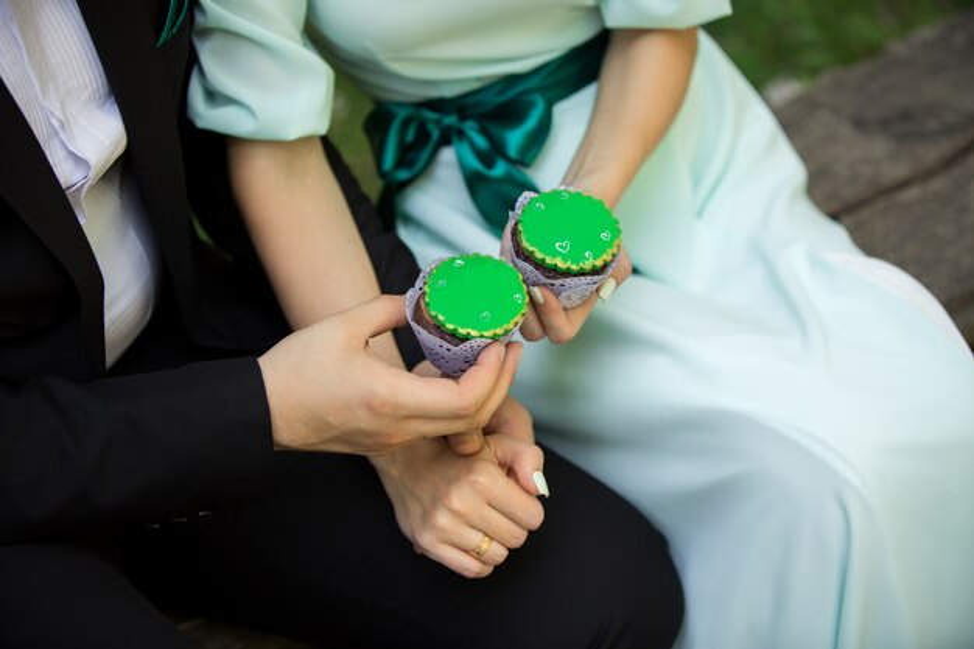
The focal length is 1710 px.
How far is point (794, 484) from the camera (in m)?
1.119
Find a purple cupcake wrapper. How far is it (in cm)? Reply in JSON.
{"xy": [559, 285], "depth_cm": 104.7}
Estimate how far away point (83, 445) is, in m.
1.001
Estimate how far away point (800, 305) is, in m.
1.196
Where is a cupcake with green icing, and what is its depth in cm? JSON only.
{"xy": [465, 308], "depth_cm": 98.9}
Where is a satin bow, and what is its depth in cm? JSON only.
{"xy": [481, 133], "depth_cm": 128.9}
